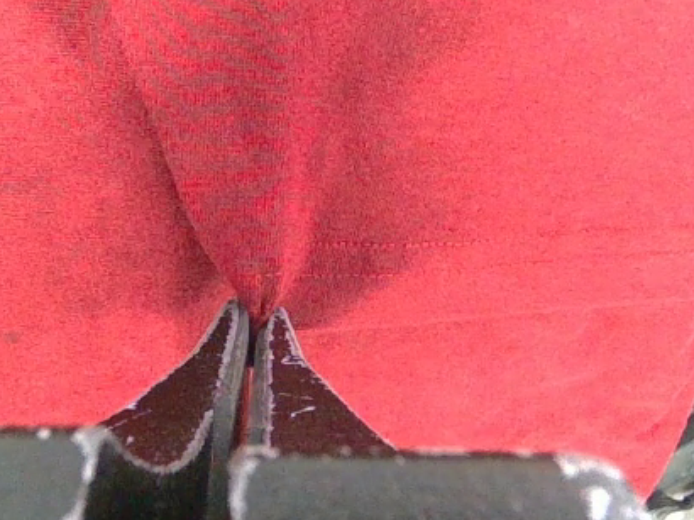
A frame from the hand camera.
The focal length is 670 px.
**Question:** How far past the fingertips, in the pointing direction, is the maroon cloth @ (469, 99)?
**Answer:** about 4 cm

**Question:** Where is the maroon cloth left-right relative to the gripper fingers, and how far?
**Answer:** right: 5 cm

